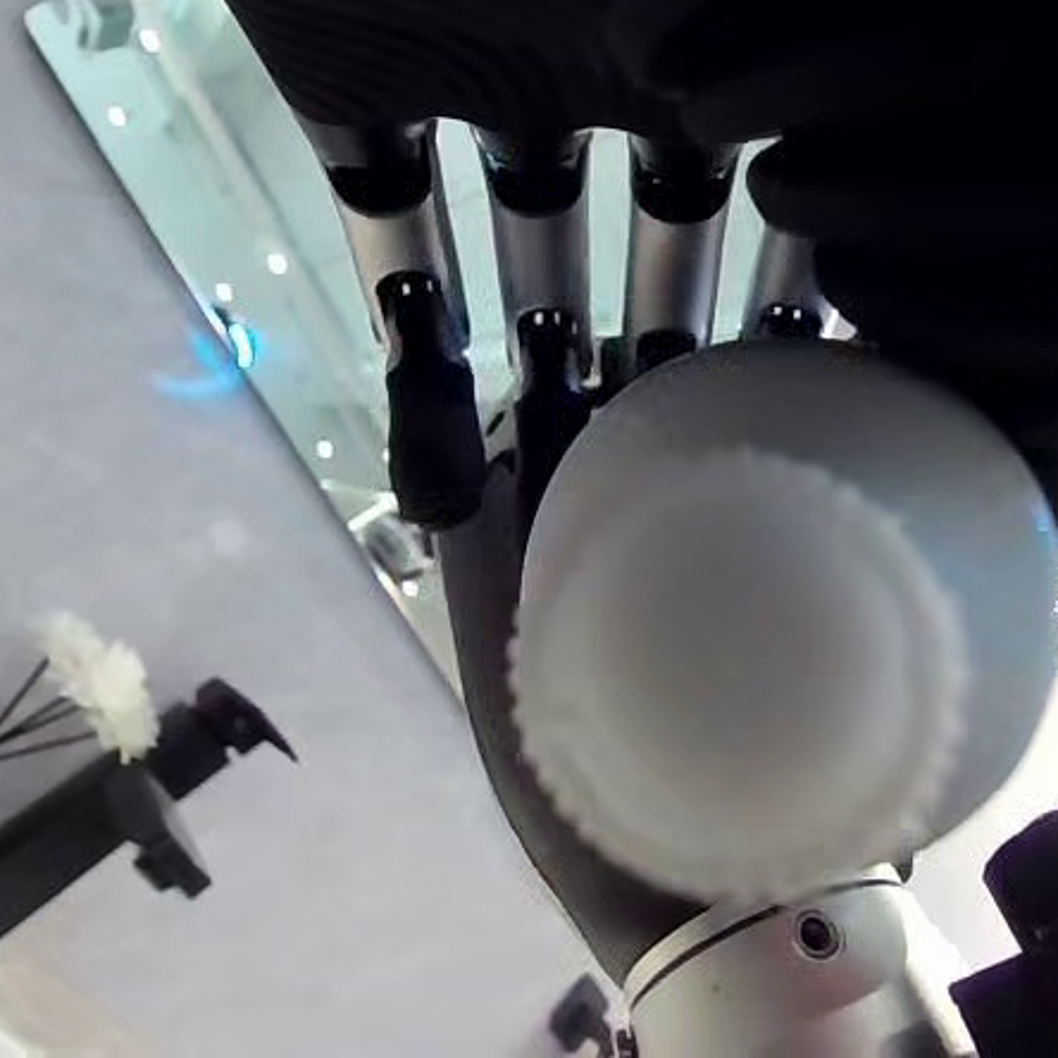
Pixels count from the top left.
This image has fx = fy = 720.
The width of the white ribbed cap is 0.058m.
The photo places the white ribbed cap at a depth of 0.096m.
